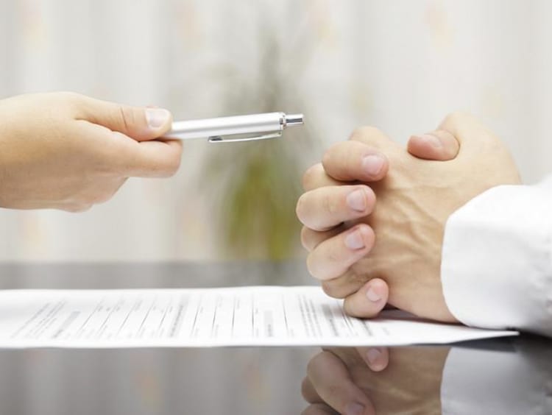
In this image, the depth of the spot at x=465, y=313 is roughly 66.4 cm.
From where the picture was taken, the silver pen at x=235, y=127 is about 73.6 cm away.
The depth of the pen clip at x=245, y=137 exceeds that of the spot at x=165, y=351 by 16.2 cm.
In this image, the depth of the spot at x=431, y=260 is roughly 68.7 cm.
Measured from the camera, the spot at x=134, y=352 is 62.0 cm away.
The straight-line distance between the silver pen at x=235, y=127 and the spot at x=134, y=352 is 18.2 cm.
